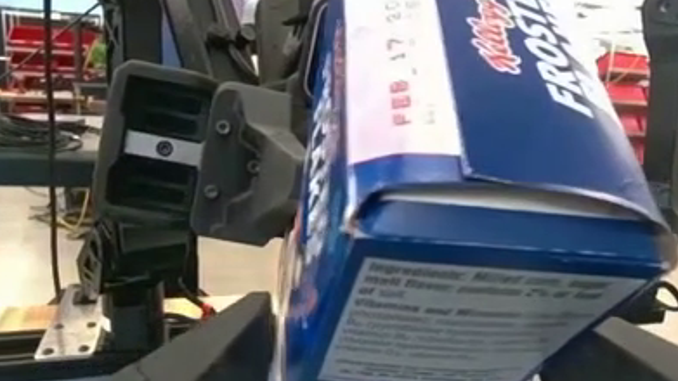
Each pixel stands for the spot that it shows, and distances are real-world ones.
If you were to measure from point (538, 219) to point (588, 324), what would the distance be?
0.080 feet

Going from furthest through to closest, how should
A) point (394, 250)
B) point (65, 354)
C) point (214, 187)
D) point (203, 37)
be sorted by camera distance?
point (65, 354)
point (203, 37)
point (214, 187)
point (394, 250)

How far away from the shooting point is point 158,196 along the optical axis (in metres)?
0.22

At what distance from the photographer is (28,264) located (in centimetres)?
286.5

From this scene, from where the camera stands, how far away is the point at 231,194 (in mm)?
203

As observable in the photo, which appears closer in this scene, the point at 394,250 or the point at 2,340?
the point at 394,250

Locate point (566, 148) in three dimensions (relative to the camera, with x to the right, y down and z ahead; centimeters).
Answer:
(2.8, -0.5, 6.8)

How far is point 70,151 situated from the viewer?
0.89 meters

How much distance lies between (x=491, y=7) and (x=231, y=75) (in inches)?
12.35

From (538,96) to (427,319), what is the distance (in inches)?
1.32

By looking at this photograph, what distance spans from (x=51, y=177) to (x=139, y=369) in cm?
88.8

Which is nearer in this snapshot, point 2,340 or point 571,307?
point 571,307

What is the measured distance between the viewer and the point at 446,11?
8.3 centimetres

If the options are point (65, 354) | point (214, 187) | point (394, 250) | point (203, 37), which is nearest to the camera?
point (394, 250)

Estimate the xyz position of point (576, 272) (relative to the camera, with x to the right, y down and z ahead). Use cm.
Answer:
(2.9, 1.0, 6.7)

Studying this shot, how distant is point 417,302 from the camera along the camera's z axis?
0.07 m

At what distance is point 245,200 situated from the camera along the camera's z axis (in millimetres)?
197

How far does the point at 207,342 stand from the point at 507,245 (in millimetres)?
45

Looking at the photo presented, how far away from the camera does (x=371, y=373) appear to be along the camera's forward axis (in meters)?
0.09

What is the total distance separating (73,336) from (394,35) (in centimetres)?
55.8

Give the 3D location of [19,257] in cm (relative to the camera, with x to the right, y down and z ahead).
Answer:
(-165.6, 34.8, 294.1)

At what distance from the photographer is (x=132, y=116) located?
221 millimetres

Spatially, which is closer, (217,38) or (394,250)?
(394,250)
